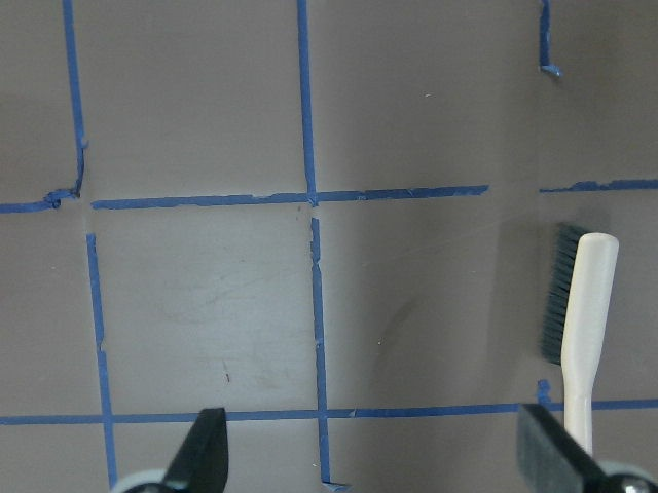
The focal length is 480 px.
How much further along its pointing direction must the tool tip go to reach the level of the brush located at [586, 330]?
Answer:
~29.9 cm
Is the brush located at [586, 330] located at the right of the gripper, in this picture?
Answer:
yes
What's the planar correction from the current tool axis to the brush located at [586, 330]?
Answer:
23.2 cm to the right, then 5.6 cm down
